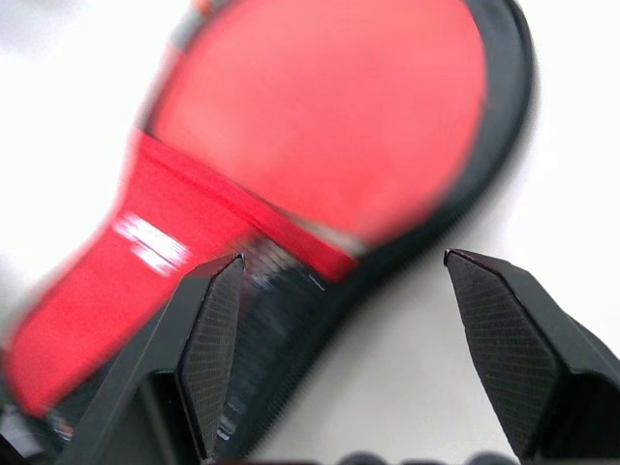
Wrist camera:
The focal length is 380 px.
Prompt: Judge whether the point at 536,439 lies more than 10 cm away from the camera. Return JSON.
Response: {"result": false}

Prompt: What's the 3D distance the point at 200,414 to the point at 256,226, in centimeters? Return JSON.
Response: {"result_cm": 9.6}

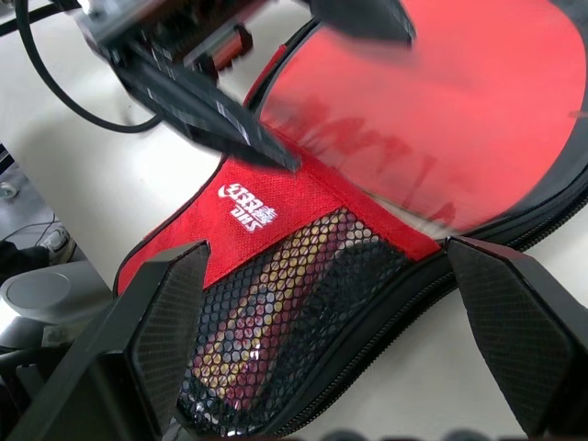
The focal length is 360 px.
Prompt: Judge whether the point at 387,34 lies more than 6 cm away from the camera. Return JSON.
Response: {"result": true}

Prompt: What's the 3D distance the point at 257,405 to the point at 175,272, in centimeters? Return JSON.
Response: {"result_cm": 9.0}

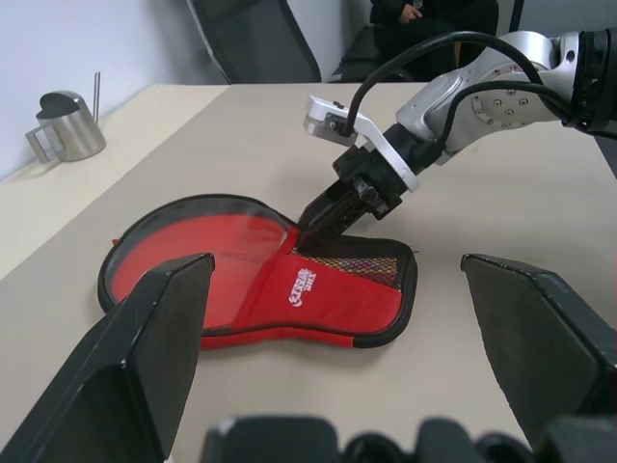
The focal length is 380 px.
Prompt: Judge whether the point at 300,54 lies more than 77 cm away from the camera. Return JSON.
Response: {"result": true}

Prompt: What's the 3D distance the point at 169,48 to the point at 320,422, in centimeters? Return JSON.
Response: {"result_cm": 97.6}

